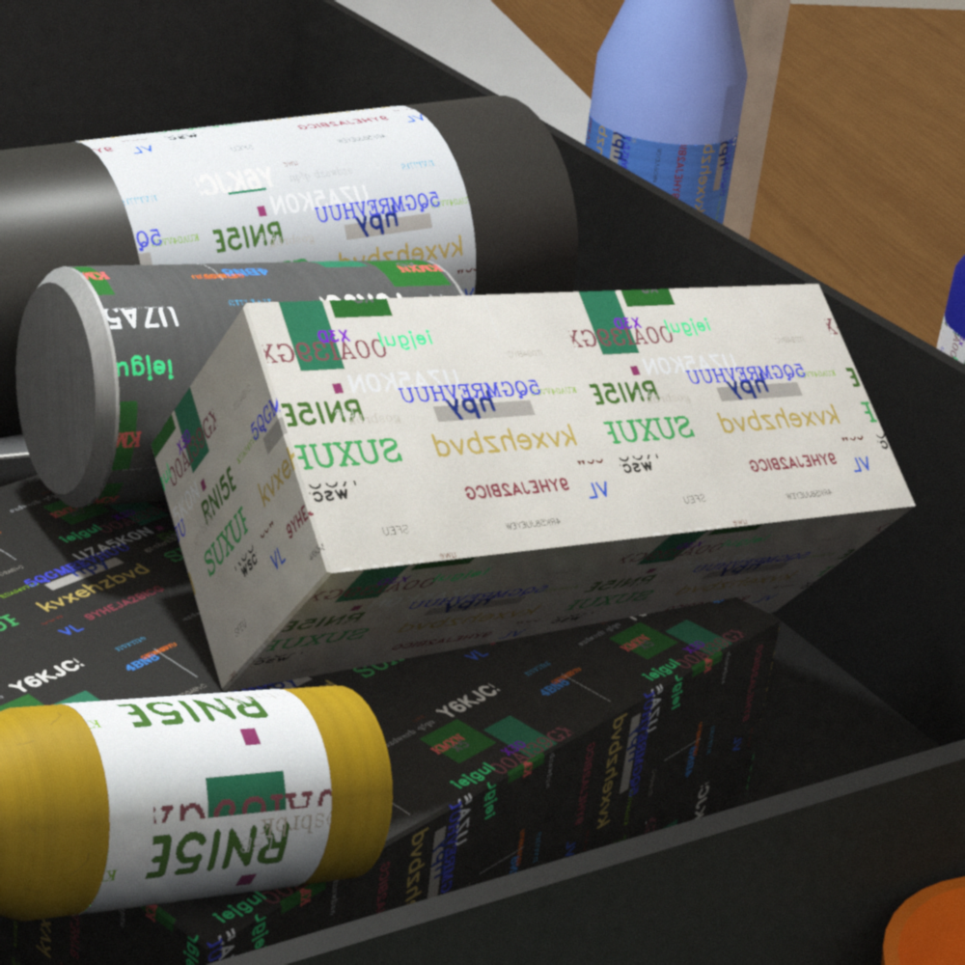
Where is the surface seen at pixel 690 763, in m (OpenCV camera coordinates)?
(0.058, 0.078, 0.570)

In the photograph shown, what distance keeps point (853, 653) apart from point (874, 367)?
9.7cm

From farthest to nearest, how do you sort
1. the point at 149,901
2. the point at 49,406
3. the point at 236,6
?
the point at 236,6
the point at 49,406
the point at 149,901

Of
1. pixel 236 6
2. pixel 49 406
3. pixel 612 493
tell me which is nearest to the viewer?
pixel 612 493

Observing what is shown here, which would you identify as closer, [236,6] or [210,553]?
[210,553]

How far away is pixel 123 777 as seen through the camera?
0.401 meters

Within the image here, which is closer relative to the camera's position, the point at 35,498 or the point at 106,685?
the point at 106,685

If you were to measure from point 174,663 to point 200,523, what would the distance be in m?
0.037

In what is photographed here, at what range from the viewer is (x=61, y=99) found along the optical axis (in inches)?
35.35

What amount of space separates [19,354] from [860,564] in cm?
27.2

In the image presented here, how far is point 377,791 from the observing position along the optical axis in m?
0.432

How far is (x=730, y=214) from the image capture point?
3470 millimetres

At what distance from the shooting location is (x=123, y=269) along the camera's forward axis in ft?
1.835

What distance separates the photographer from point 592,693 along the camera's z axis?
1.748 feet

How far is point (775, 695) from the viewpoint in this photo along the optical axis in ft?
2.157

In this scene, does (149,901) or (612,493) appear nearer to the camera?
(149,901)

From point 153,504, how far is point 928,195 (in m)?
3.762

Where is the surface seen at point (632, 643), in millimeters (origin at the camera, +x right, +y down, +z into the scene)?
(41, 44, 557)

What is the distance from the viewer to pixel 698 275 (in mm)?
710

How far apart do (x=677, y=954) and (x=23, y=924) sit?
0.166 metres

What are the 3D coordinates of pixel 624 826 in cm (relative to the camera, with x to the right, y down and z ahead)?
(3.8, 9.3, 55.4)

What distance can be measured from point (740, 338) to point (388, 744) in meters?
0.151

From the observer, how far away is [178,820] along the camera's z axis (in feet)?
1.331
